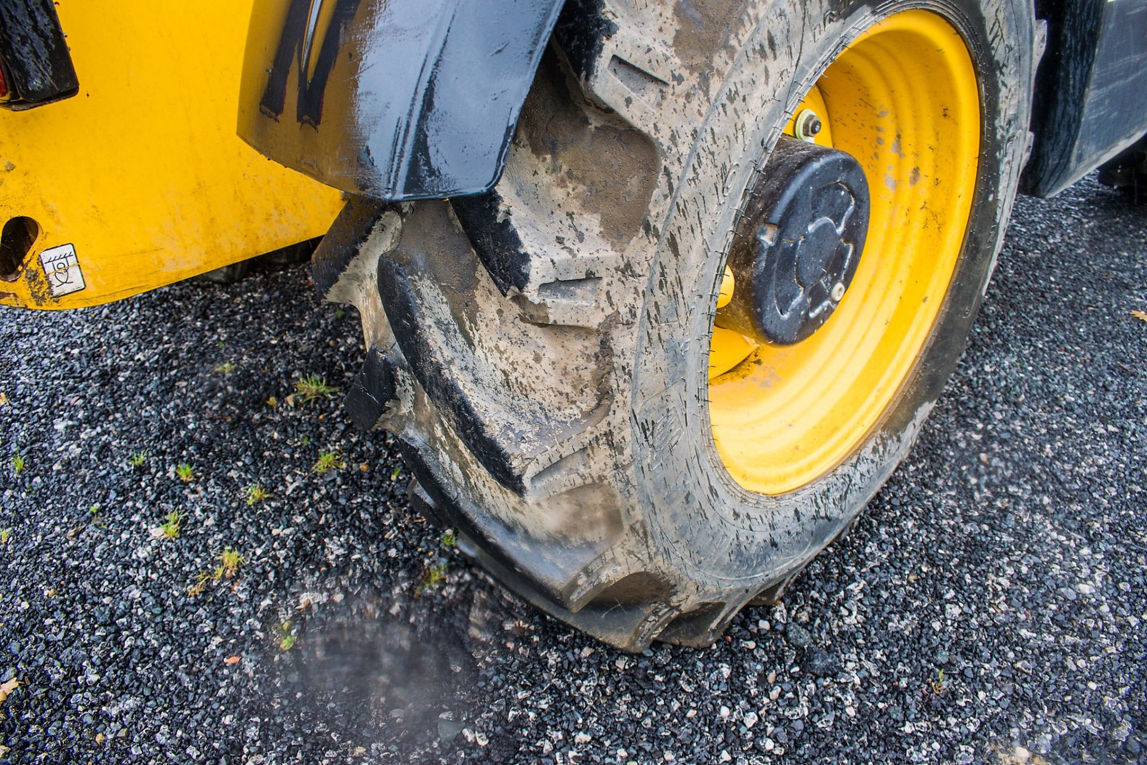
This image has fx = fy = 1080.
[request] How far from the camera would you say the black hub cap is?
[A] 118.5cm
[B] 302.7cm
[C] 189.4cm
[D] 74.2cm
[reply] A
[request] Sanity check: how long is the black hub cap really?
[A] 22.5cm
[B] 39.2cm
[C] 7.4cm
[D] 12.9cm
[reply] A
